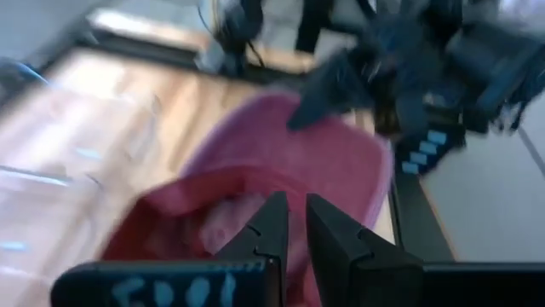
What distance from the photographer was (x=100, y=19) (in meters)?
0.690

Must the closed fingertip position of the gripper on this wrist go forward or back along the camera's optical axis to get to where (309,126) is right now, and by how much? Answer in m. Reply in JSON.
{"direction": "forward", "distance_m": 0.122}

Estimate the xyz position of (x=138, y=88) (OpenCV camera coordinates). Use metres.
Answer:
(-0.289, -0.144, 0.580)

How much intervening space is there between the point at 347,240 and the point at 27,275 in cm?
44.7

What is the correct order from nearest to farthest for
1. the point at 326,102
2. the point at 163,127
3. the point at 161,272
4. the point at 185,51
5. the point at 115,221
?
the point at 161,272
the point at 326,102
the point at 115,221
the point at 163,127
the point at 185,51

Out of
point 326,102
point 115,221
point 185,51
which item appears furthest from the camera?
point 185,51

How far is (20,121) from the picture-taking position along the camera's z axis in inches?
18.90

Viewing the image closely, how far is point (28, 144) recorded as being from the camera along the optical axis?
0.455 metres

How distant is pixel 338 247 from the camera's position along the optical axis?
69mm

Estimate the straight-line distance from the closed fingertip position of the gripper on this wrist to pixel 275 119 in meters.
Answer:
0.138

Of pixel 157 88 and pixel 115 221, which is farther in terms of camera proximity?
pixel 157 88

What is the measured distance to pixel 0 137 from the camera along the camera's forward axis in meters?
0.454

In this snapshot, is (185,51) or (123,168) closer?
(123,168)

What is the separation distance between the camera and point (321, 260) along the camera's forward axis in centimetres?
8.4

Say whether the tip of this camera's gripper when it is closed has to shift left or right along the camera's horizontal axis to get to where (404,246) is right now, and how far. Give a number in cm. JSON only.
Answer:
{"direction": "right", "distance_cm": 20.5}

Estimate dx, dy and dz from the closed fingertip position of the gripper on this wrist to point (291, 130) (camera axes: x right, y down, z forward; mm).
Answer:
(4, -40, 124)

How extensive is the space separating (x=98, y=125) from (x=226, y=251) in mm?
546

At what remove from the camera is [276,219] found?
79mm

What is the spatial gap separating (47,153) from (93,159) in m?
0.072

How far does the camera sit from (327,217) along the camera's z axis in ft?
0.271

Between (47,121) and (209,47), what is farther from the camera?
(209,47)

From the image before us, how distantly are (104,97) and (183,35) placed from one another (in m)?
0.275

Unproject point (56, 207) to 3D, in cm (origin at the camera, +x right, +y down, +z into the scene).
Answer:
(-32.0, 7.5, 40.0)

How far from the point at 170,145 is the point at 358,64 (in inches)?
15.05

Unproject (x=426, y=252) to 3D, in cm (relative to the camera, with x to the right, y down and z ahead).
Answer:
(25.0, 16.0, 45.2)

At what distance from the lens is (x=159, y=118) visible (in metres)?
0.538

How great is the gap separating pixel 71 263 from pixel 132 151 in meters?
0.194
